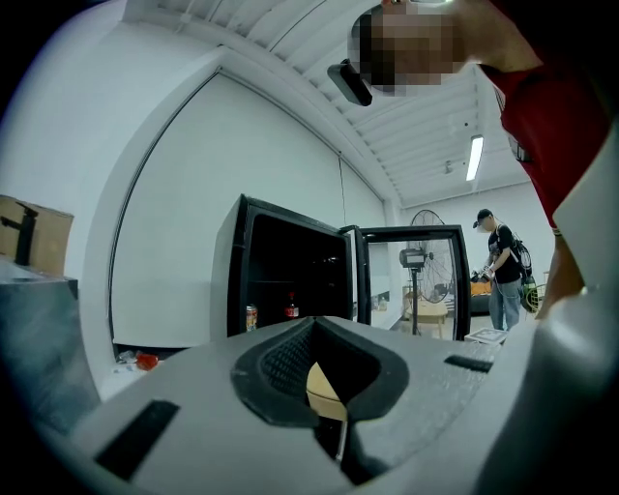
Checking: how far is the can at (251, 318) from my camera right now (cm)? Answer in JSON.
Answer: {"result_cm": 43.5}
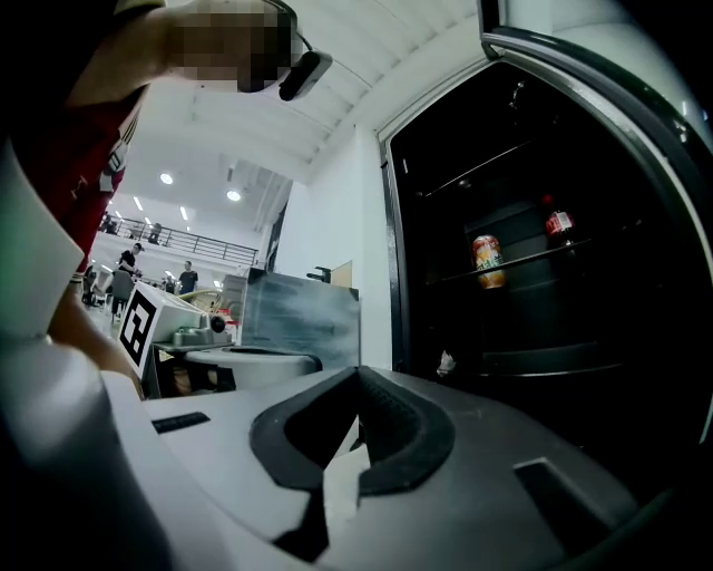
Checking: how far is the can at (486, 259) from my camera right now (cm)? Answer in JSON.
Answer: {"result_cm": 31.9}
